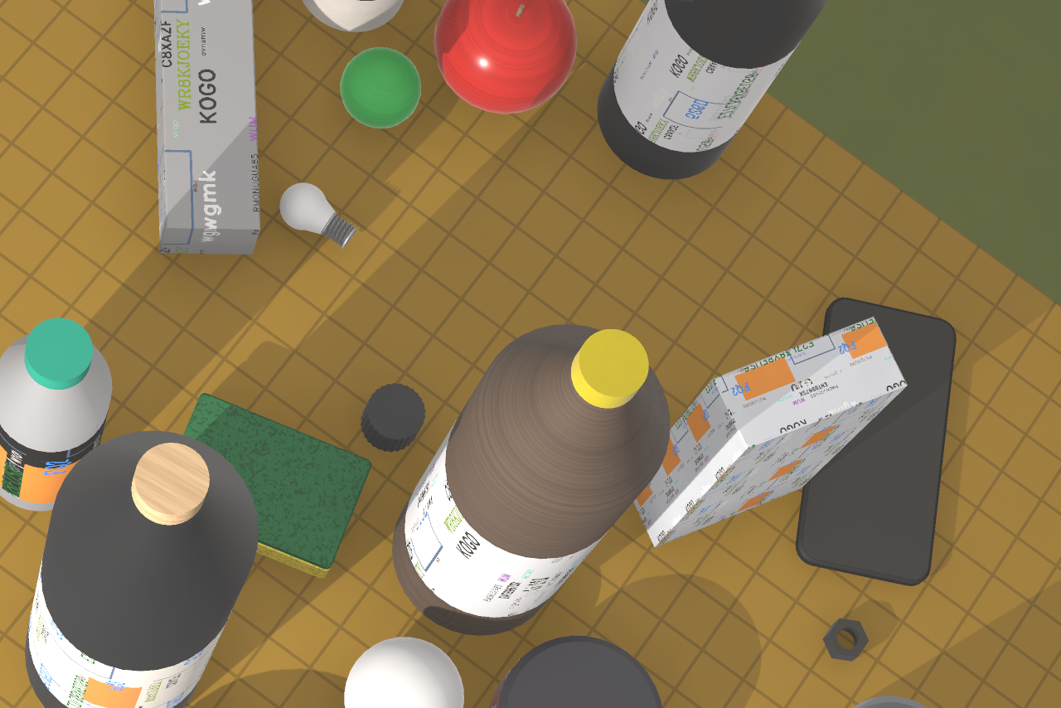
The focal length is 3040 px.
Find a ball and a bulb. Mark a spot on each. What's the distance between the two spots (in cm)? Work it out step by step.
Ball: pixel (380, 87), depth ~ 158.7 cm
Bulb: pixel (313, 213), depth ~ 157.8 cm
Gap across the image ~ 7.5 cm
Depth gap = 158.7 - 157.8 = 0.9 cm
Distance = sqrt(gap across the image**2 + depth gap**2) = sqrt(7.5**2 + 0.9**2) = 7.6 cm
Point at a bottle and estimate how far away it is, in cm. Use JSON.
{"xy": [49, 409], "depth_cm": 139.2}
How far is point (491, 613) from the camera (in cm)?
150.3
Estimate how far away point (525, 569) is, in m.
1.422
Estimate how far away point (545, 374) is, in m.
1.305
